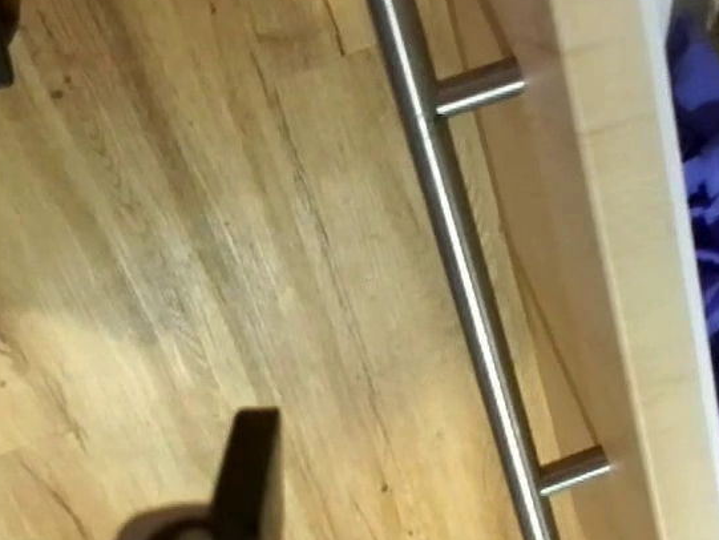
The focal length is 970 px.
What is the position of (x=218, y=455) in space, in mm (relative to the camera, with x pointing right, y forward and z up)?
(-171, 1169, -225)

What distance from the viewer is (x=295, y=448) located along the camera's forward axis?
1180 mm

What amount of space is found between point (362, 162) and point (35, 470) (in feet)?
1.734

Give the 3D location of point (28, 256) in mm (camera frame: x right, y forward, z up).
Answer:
(-353, 1044, 14)

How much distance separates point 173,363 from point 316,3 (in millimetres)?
429

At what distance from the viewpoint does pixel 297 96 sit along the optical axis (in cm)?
102.1

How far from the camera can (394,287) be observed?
111.9 centimetres

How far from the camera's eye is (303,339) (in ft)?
3.697

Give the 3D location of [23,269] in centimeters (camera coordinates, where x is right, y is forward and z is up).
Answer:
(-36.1, 104.9, 0.0)

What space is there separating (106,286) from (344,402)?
0.310 m

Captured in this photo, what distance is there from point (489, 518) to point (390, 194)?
18.50 inches

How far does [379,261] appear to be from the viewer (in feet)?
3.619

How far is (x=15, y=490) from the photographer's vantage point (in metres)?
1.147

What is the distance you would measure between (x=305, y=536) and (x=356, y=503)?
0.265ft

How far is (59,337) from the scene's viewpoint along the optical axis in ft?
3.554

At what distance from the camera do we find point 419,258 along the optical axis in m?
1.109

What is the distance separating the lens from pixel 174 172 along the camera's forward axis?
1.032 m
